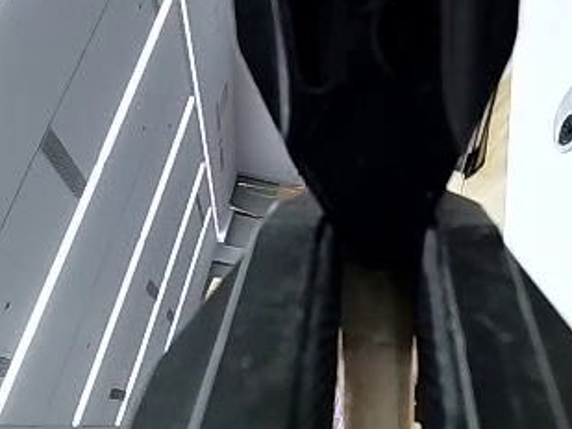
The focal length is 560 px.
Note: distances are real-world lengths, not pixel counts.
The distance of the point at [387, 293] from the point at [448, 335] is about 2.3 centimeters.
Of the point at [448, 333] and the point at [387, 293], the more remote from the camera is the point at [387, 293].
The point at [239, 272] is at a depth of 7.2 centimeters.
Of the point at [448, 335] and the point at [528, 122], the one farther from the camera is the point at [528, 122].
